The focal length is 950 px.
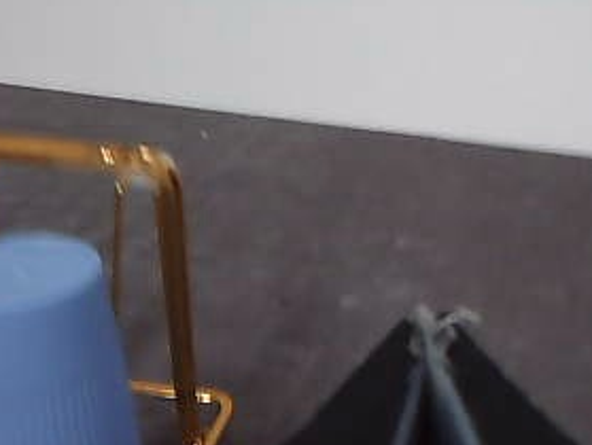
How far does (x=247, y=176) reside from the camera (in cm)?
74.8

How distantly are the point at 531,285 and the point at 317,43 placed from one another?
314 millimetres

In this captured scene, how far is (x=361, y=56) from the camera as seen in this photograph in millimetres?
810

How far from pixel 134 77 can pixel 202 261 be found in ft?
0.956

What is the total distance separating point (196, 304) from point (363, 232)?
5.39 inches

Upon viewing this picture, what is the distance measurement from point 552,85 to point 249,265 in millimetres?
314

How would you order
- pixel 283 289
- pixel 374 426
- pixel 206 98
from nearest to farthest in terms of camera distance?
1. pixel 374 426
2. pixel 283 289
3. pixel 206 98

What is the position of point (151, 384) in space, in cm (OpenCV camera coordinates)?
(-7.5, 8.5, 53.1)

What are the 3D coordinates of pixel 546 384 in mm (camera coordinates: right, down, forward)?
(138, 90, 523)

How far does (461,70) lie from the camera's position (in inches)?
31.19

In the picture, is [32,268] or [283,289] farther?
[283,289]

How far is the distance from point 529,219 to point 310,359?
8.87 inches

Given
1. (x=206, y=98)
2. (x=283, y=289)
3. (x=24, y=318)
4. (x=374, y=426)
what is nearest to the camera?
(x=374, y=426)

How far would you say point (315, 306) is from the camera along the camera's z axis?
594 mm

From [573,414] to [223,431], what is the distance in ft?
0.596

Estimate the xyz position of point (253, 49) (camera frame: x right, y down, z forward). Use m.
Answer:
(-0.037, -0.150, 0.835)

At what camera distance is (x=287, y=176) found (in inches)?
29.44

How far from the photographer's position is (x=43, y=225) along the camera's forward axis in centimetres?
68.7

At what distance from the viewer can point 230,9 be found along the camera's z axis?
822mm

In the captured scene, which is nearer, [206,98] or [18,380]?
[18,380]

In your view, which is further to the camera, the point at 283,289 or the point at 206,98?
the point at 206,98

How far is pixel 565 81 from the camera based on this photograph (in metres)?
0.771

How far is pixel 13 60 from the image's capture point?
2.948 feet
